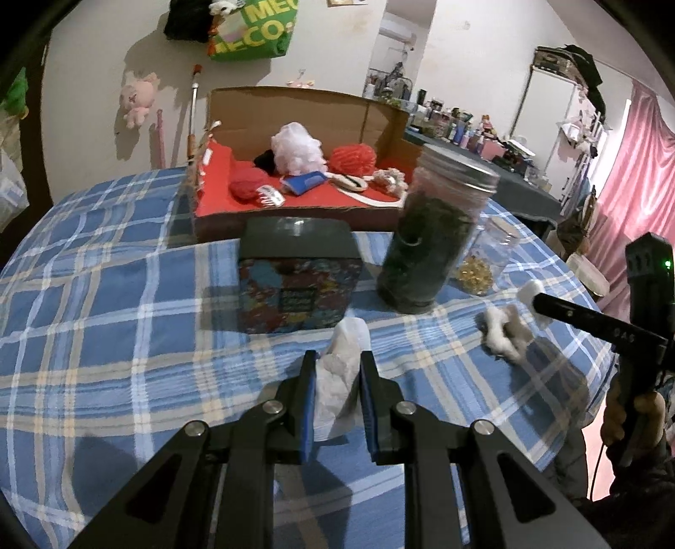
The z-distance from the camera to pixel column 332, row 394 is 10.3 cm.
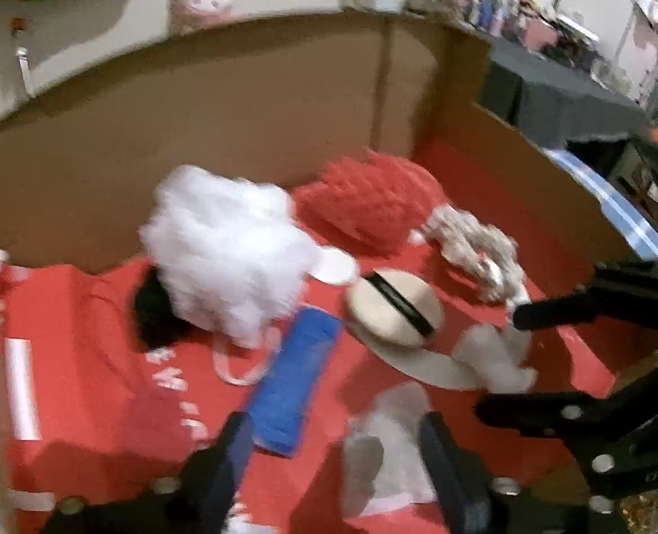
The z-distance from the camera to pixel column 608, row 440 is 7.7 cm.
